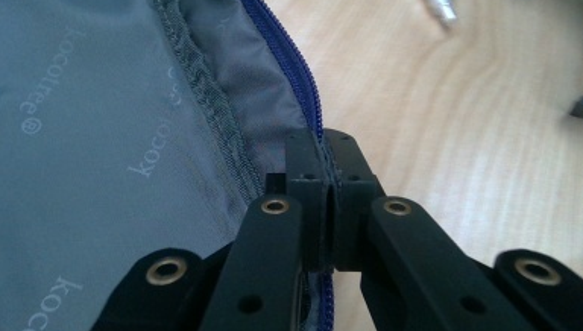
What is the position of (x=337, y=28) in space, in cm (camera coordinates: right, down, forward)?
(2.4, -7.0, 16.6)

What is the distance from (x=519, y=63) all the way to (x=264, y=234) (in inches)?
7.29

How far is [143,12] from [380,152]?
0.12 meters

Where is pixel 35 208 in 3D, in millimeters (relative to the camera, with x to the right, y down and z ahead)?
(-83, 14, 107)

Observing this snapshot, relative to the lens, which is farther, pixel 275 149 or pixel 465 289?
pixel 275 149

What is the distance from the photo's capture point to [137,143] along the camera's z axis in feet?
0.40

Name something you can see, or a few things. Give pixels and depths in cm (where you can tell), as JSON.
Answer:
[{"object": "pencil case", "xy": [88, 132], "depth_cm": 12.1}, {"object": "blue zipper", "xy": [278, 49]}]

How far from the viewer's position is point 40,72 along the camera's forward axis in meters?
0.13

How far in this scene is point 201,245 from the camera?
4.38 inches

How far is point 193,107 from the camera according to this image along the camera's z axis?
0.13m

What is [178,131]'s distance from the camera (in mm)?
127

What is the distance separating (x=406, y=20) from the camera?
0.17m

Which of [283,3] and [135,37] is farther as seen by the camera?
[283,3]

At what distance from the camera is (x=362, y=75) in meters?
0.16

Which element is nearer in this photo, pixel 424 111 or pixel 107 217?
pixel 107 217

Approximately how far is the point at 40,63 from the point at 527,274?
6.65 inches

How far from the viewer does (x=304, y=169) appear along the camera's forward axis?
0.09 meters

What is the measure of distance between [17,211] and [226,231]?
6.7 centimetres
